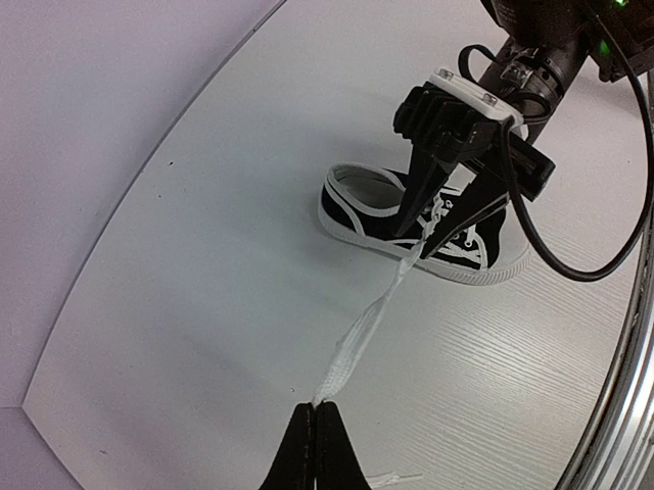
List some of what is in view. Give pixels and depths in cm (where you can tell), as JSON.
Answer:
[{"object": "sneaker", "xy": [354, 200], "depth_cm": 33.1}, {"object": "stretched lace", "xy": [368, 326]}]

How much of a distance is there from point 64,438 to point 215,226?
1.359 ft

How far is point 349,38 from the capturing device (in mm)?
509

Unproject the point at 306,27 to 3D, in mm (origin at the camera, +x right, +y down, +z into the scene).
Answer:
(-20, -373, 535)

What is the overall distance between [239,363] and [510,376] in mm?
304

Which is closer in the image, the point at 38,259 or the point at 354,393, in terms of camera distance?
the point at 354,393

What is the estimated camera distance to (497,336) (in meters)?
0.34

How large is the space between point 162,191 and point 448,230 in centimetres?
40.3

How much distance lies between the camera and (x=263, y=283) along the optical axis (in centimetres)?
40.1

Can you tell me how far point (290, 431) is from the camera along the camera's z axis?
76mm

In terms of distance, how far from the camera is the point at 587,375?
0.978 feet

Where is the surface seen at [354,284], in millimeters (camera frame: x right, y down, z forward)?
(41, 50, 383)

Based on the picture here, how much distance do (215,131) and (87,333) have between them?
0.36m

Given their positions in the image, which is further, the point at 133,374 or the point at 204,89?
the point at 204,89

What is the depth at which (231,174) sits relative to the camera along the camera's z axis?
1.501 feet

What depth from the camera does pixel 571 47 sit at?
0.17 meters

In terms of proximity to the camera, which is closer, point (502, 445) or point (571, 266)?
point (502, 445)

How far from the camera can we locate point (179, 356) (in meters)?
0.39
